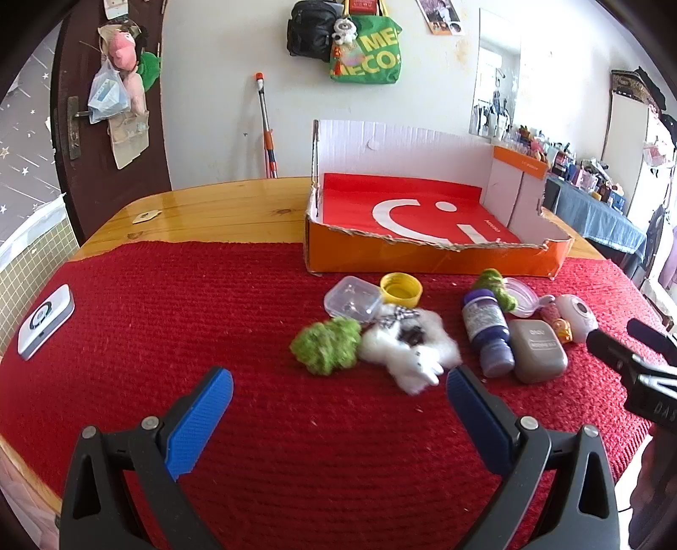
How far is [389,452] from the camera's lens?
4.57 inches

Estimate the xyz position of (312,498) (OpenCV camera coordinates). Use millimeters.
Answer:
(-11, 101, 95)

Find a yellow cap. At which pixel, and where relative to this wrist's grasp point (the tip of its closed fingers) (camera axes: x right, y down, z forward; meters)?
(400, 288), offset (0.054, -0.037, 0.078)

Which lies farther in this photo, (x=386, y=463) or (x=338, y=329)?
(x=338, y=329)

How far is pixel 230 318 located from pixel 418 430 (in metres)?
0.15

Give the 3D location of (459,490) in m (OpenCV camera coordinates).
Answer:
(0.066, 0.106, 0.094)

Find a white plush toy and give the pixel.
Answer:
(408, 349)

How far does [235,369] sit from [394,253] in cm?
15.8

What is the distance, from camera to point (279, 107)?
0.94 m

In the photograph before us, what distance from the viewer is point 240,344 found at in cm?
16.9

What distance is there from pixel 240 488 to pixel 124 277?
0.25m

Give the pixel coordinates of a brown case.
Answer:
(537,349)

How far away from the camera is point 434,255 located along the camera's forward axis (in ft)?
0.73

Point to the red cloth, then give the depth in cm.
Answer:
(169, 321), 17.8 cm

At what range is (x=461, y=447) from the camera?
115mm

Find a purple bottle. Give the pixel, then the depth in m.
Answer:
[486,334], 0.159 m

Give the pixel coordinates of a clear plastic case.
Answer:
(351, 296)

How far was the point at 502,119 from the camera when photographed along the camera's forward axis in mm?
838

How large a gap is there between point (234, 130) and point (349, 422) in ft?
4.16

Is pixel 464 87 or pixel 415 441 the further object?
pixel 464 87

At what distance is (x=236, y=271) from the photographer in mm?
231

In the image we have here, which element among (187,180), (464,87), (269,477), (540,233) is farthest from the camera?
(187,180)

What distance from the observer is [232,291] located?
8.29 inches
